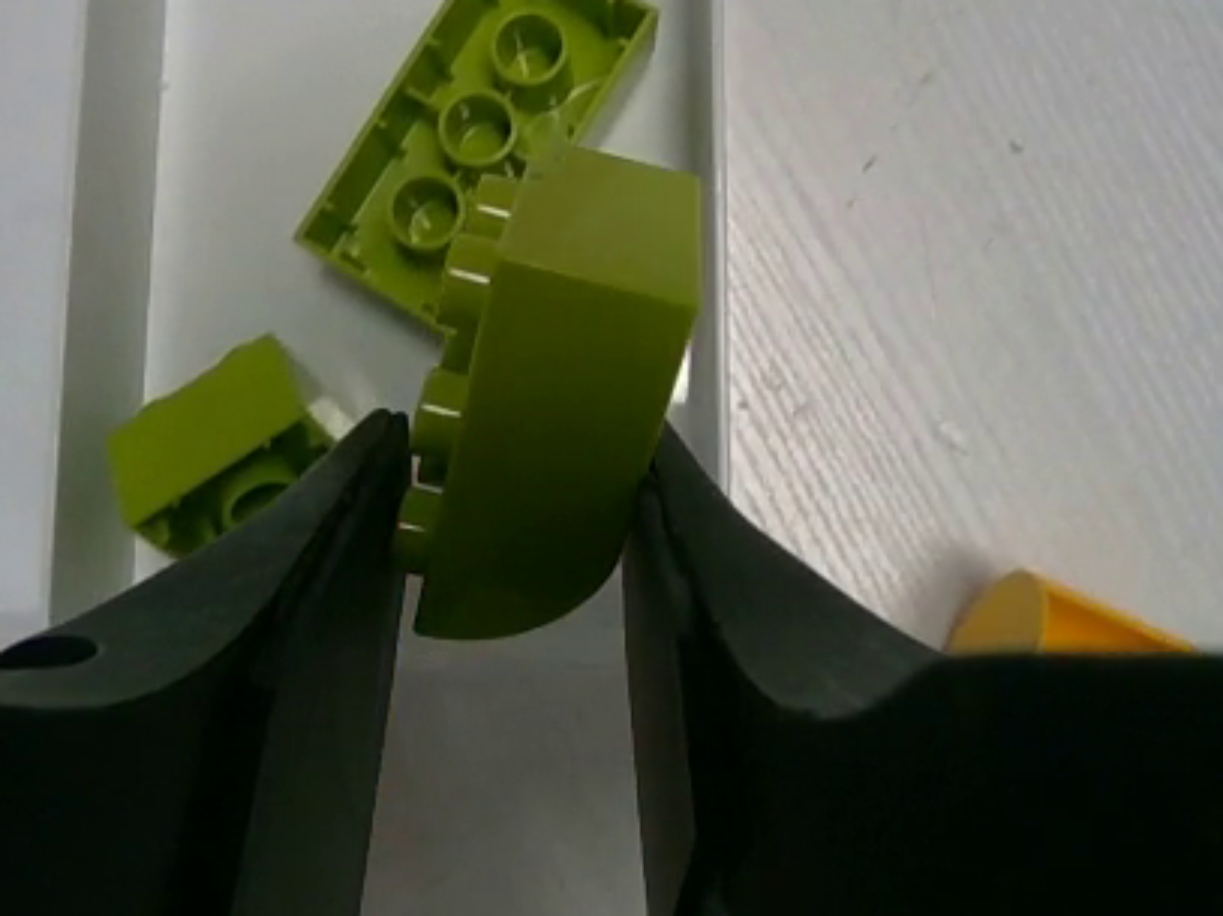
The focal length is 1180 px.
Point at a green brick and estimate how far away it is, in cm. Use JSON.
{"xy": [566, 358], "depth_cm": 11.1}
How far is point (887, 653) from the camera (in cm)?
7.7
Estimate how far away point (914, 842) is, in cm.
3.8
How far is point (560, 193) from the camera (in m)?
0.117
